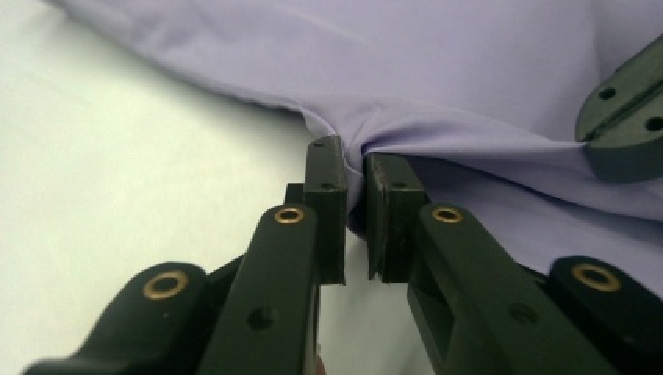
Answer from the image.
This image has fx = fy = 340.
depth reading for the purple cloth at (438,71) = 14.9 cm
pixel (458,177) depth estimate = 11.5 cm
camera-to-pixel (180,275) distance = 6.1 cm
